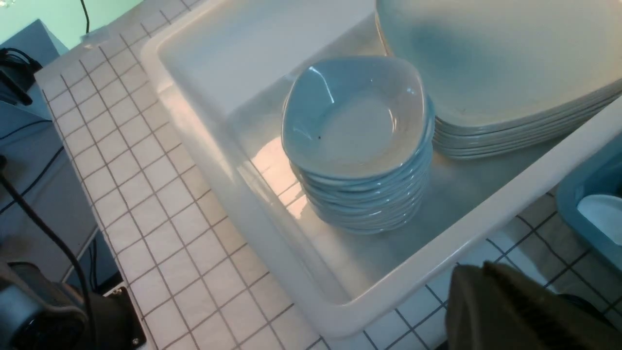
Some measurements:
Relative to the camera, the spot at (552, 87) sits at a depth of 428 mm.
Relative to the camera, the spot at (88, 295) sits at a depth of 469 mm.
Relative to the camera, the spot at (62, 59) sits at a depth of 746 mm.
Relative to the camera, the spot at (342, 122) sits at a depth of 408 mm.
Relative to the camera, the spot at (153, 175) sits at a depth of 596 mm.
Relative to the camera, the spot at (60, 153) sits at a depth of 848 mm.
